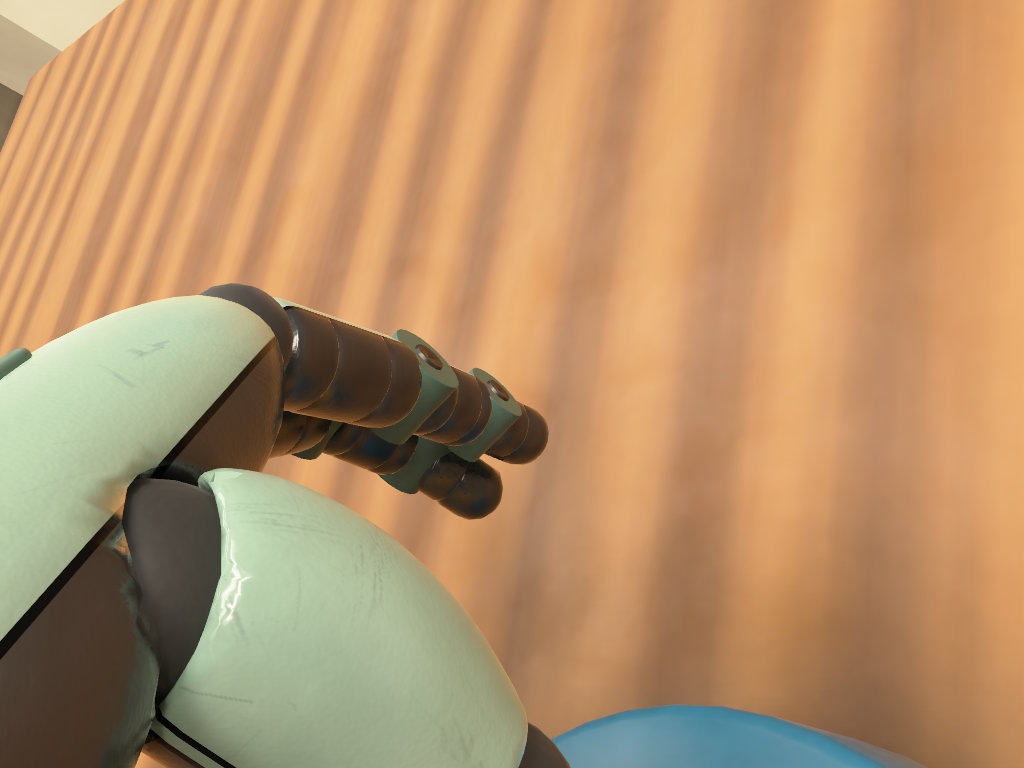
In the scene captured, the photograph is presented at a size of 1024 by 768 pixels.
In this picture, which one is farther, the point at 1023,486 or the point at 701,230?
the point at 701,230

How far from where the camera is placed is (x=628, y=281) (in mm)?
244

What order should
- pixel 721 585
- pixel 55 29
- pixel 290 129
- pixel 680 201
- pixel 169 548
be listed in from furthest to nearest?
pixel 55 29 > pixel 290 129 > pixel 680 201 > pixel 721 585 > pixel 169 548

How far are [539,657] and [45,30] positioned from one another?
10.205 ft

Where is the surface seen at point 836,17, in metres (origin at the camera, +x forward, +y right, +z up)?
(0.230, 0.076, 0.086)

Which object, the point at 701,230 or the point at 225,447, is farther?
the point at 701,230

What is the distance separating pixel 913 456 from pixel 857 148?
7.2cm

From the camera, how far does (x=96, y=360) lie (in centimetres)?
8.8

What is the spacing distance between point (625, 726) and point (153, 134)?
464 millimetres

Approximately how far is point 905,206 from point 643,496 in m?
0.08

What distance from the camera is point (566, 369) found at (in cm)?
24.8

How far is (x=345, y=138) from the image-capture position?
37.5 centimetres

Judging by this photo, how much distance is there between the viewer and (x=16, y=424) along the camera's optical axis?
0.07 meters

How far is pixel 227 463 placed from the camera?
91mm

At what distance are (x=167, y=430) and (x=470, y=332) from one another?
0.20m

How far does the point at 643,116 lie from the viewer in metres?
0.26

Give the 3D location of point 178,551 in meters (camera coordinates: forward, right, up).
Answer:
(0.075, -0.025, -0.013)

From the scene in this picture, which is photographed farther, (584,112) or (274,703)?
(584,112)

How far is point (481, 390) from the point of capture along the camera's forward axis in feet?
0.55

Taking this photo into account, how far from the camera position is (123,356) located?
0.09 meters

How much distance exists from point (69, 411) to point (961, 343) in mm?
156

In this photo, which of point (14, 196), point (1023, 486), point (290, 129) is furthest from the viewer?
point (14, 196)

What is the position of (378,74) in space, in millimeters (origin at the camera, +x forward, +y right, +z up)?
(375, -51, 118)
